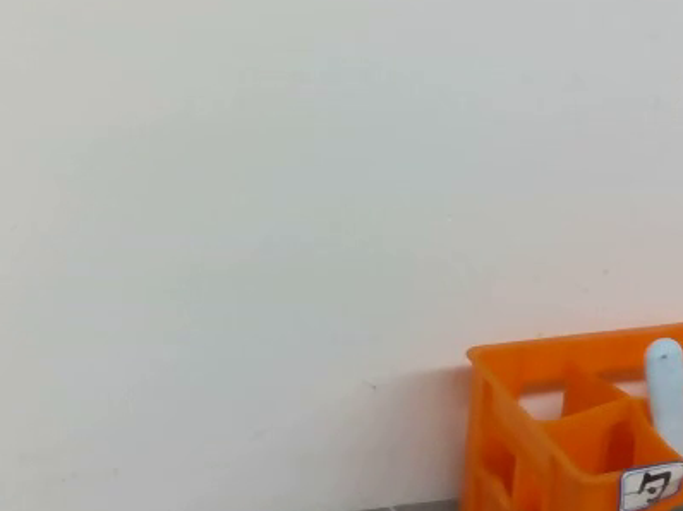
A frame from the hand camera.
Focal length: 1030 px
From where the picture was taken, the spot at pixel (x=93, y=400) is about 599 mm away.
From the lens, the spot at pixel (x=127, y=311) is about 582 mm away.
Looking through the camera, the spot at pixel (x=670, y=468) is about 493 mm away.
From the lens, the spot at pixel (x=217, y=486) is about 642 mm away.
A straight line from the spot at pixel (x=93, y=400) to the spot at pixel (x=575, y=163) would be 313 mm long.
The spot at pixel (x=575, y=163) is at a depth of 611 mm.
